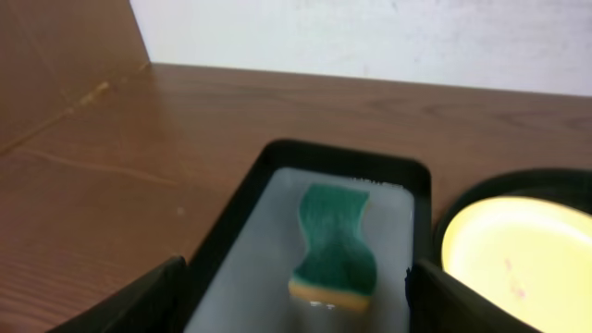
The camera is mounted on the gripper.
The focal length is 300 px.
Input: What's the planar correction from the current tool axis to the sponge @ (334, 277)? (Unit: cm) Answer in a sentence.
Output: Translate 3.0cm right and 11.2cm down.
Input: Do I correct left or right to get aligned with the pale yellow round plastic plate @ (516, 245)? Answer in a sentence.
Output: The answer is right.
Input: Ignoring left-right and up-down, how far ahead of the fingers along the gripper's pointing direction is the pale yellow round plastic plate? (Unit: cm) Tell me briefly.
Output: 15.2cm more.
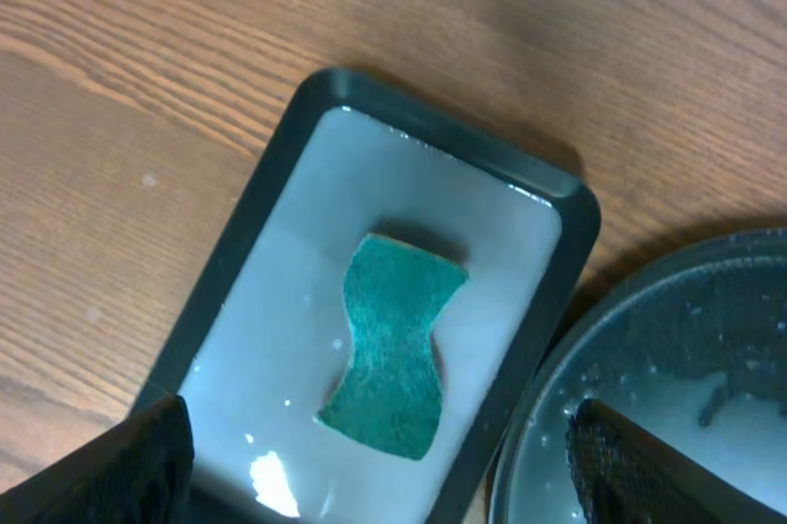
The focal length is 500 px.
Input: Ignoring left-right and up-down, how far ahead of the fingers along the gripper's pointing direction is the sponge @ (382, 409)? (Unit: cm) Tell me briefly.
Output: 13.7cm more.
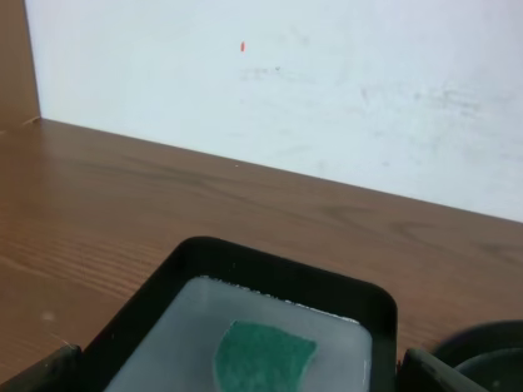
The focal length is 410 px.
Input: Ignoring left-right and up-down, how far ahead of the fingers along the gripper's pointing direction is the sponge? (Unit: cm) Tell me briefly.
Output: 13.4cm more.
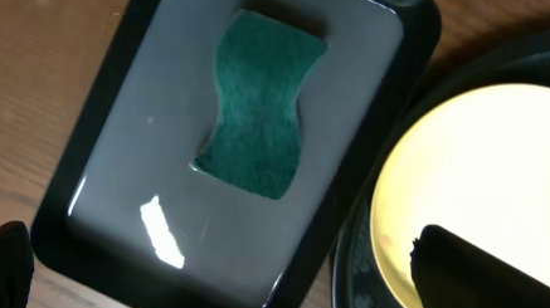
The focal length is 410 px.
Input: Ignoring left-right and up-down, how far ahead of the fingers along the gripper's pointing direction is the sponge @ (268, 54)? (Unit: cm) Tell me briefly.
Output: 18.0cm more.
